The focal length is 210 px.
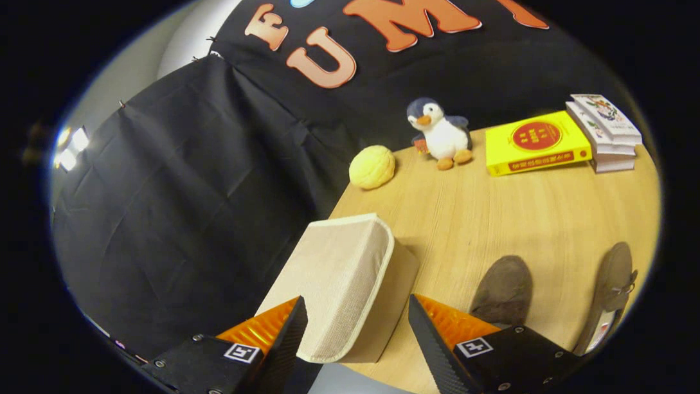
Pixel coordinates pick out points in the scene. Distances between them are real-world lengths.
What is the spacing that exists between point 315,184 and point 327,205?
15.5 cm

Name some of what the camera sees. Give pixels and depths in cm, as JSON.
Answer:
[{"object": "desk", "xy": [469, 211], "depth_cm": 42.4}]

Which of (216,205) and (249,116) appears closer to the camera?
(216,205)

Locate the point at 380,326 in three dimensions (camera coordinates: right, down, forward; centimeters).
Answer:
(4.9, 24.0, 28.1)

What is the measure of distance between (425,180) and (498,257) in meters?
0.353

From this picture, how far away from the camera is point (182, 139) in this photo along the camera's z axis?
0.719 meters

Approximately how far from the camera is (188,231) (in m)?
0.703

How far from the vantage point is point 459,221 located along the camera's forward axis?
16.74 inches

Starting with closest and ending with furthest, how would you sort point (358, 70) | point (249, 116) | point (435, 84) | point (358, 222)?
1. point (358, 222)
2. point (435, 84)
3. point (358, 70)
4. point (249, 116)

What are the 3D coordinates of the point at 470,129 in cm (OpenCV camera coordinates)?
(44.5, -30.0, 66.2)

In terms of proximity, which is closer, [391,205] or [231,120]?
[391,205]

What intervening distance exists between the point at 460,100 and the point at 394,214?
0.517 metres

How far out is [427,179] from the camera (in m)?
0.597

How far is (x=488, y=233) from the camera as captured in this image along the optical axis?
351mm

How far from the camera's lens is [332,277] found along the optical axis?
0.932 ft

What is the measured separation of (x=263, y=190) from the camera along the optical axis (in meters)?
0.957

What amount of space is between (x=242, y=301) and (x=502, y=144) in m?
1.201

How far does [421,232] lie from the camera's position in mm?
482
